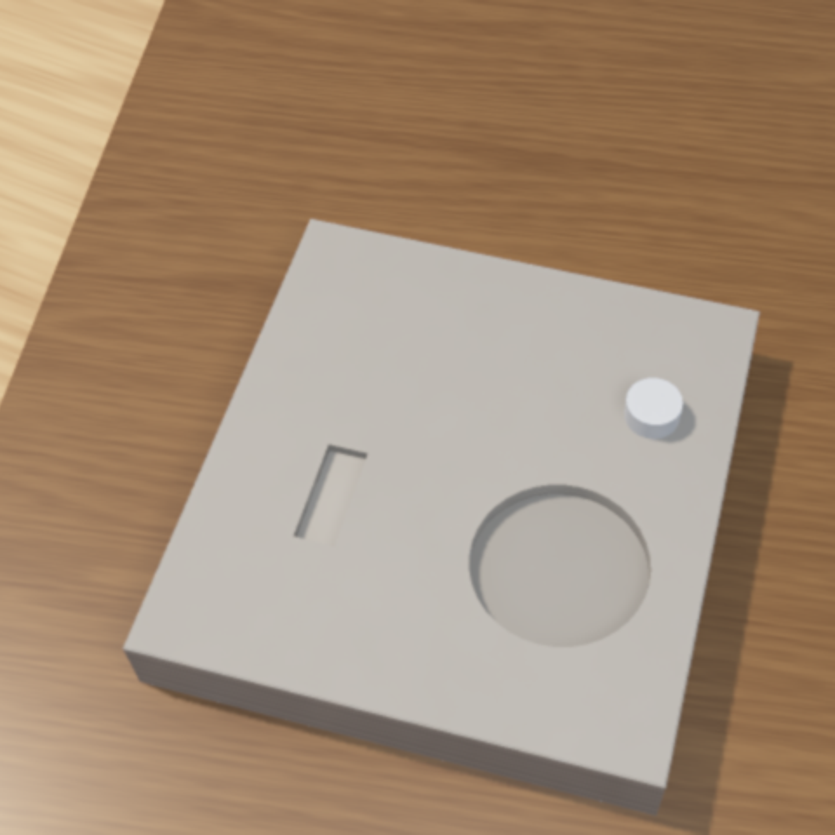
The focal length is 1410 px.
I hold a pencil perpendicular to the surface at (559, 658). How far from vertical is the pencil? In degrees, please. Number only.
0
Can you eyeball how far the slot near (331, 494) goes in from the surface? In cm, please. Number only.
0.4
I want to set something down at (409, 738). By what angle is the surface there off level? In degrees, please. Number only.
90
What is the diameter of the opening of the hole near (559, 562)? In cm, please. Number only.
5.0
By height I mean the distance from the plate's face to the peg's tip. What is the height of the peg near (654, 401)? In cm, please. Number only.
0.8
